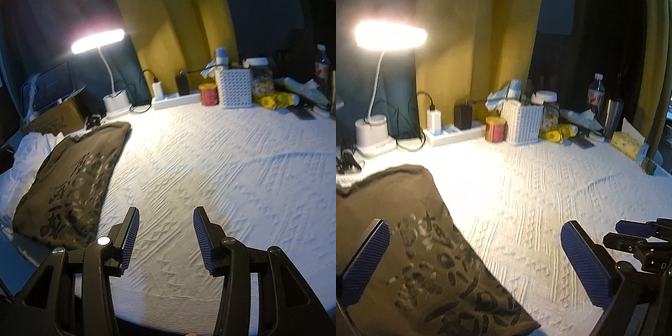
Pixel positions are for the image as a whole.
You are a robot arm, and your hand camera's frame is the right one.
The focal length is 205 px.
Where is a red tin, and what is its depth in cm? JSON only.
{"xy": [495, 129], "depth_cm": 53.8}
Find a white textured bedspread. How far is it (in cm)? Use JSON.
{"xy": [544, 203], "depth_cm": 35.2}
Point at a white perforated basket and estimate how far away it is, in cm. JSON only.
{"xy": [523, 125], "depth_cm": 52.5}
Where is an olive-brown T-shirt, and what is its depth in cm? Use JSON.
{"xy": [398, 242], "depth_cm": 24.4}
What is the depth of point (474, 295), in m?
0.189
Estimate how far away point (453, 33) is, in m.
0.416
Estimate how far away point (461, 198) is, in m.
0.350
